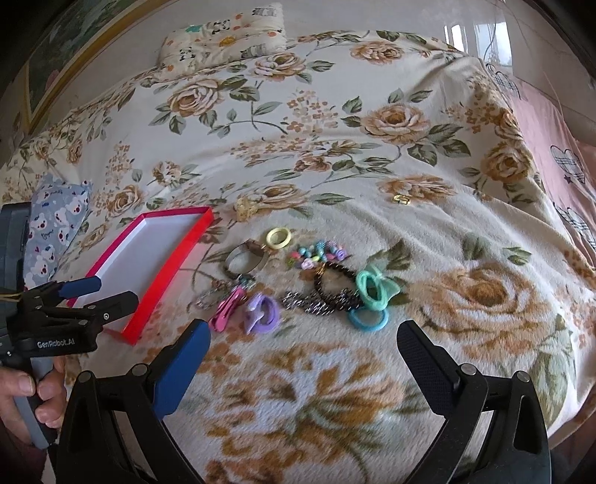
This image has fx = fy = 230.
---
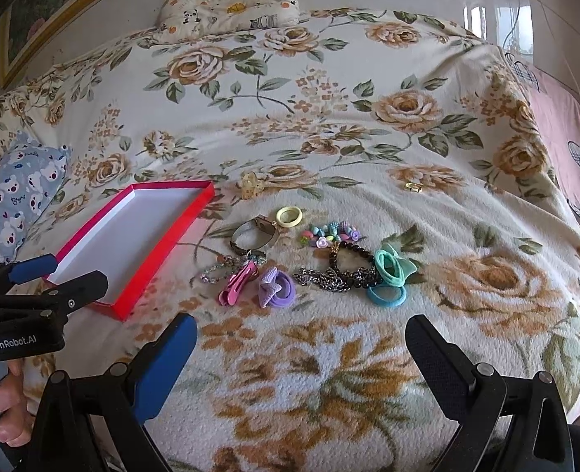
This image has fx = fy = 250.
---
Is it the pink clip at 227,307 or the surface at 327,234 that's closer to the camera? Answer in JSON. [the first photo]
{"estimate": "pink clip at 227,307"}
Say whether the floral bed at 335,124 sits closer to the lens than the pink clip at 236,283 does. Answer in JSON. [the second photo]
{"estimate": false}
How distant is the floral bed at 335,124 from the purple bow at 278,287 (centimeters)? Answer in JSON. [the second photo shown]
{"estimate_cm": 51.3}
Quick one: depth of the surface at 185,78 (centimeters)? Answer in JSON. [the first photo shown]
{"estimate_cm": 47.7}
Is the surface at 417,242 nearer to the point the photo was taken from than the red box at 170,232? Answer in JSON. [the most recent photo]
{"estimate": true}
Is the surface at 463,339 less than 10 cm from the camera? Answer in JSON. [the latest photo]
{"estimate": false}
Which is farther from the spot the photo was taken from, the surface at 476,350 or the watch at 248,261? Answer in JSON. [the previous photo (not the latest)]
{"estimate": "watch at 248,261"}
